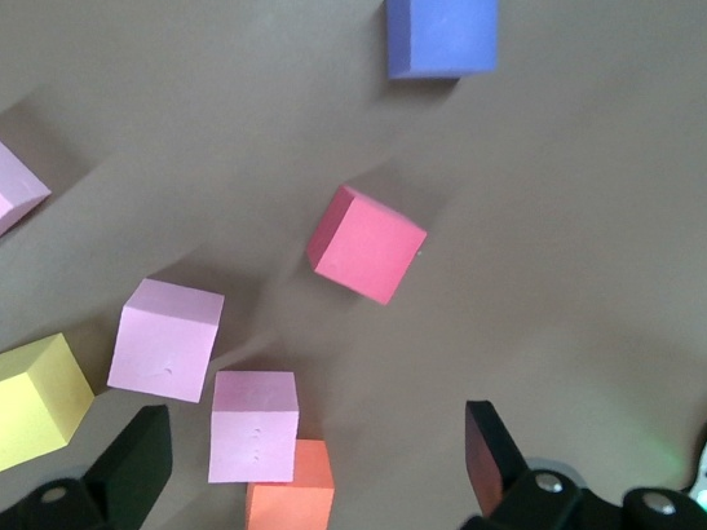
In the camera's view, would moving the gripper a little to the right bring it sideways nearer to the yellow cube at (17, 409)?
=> No
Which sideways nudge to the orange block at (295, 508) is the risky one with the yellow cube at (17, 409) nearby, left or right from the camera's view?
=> Left
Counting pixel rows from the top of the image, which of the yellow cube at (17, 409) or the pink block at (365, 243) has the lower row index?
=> The pink block
